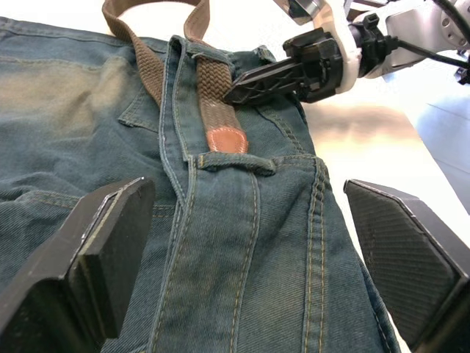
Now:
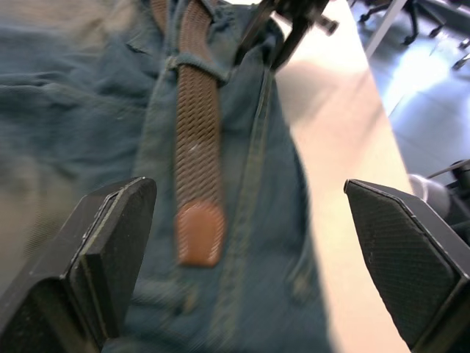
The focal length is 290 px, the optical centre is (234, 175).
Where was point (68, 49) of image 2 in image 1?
[52, 136]
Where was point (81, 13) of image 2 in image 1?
[66, 89]
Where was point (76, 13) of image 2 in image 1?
[59, 90]
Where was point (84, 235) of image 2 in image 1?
on the gripper
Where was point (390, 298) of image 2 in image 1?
on the gripper
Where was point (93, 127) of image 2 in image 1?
hidden
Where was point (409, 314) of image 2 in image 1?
on the gripper
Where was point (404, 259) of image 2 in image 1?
on the gripper
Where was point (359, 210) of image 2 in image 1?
on the gripper
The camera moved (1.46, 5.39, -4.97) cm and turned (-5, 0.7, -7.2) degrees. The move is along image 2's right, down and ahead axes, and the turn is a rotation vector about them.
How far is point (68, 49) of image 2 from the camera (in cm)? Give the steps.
Same point in image 1: (52, 136)
Lens distortion: small
Corrected for the turn = (52, 136) rotated by (5, -0.7, 7.2) degrees = (52, 86)
Parallax in y = 86 - 49 = 37 px
Pixels from centre = 86 - 175 = -89 px
Depth = (focal length * move down - pixels from centre * move ahead) / parallax = (290 * 5.39 - (-89) * (-4.97)) / 37 = (1563.1 - 442.33) / 37 = 1120.77 / 37 = 30.3 cm
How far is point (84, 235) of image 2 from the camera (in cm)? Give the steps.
Same point in image 1: it moves with the camera, so can't triangulate
Estimated depth: about 6.1 cm
